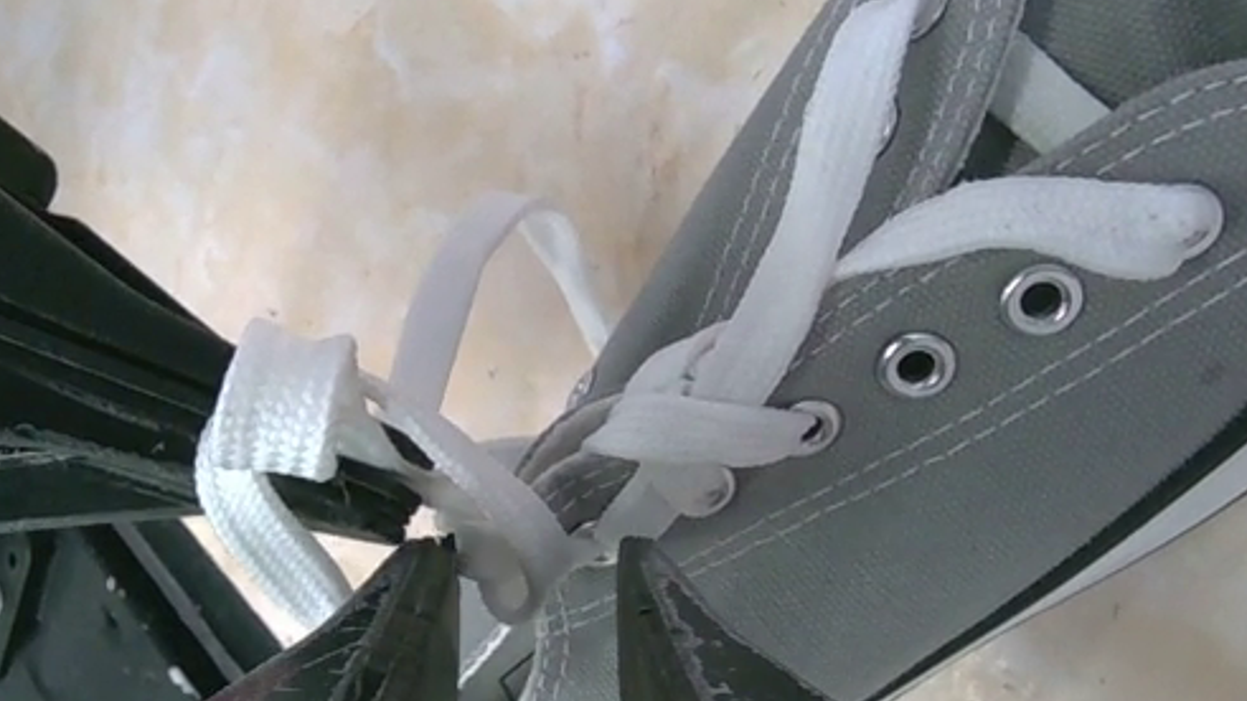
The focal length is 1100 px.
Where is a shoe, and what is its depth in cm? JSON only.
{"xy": [1189, 120], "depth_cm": 12.0}
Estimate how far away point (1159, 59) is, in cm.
12.7
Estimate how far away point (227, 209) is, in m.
0.313
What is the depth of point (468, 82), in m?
0.251
